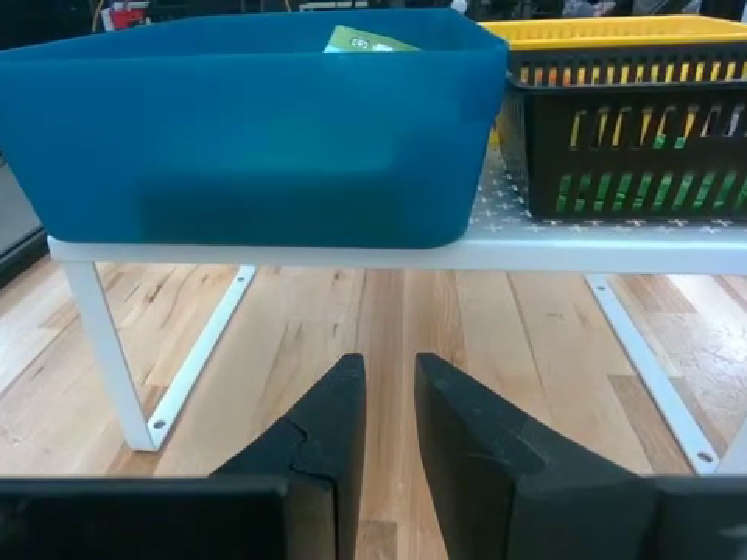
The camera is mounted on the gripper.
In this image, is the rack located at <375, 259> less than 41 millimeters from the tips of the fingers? No.
